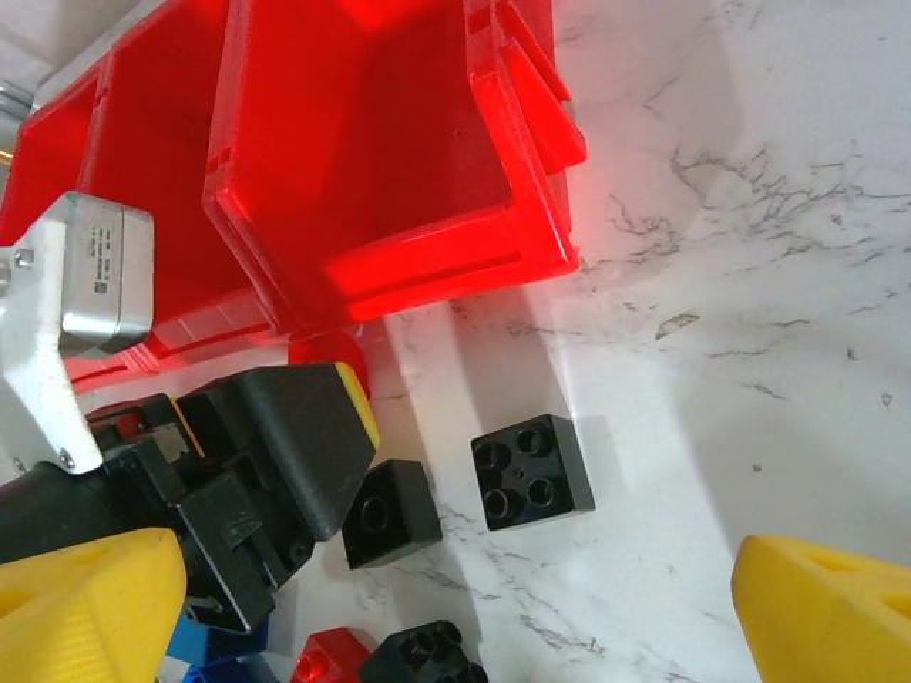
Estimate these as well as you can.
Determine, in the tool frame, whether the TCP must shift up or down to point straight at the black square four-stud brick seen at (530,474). Down
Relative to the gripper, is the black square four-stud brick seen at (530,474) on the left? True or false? False
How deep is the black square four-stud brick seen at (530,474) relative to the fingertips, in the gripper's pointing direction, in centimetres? ~7.7 centimetres
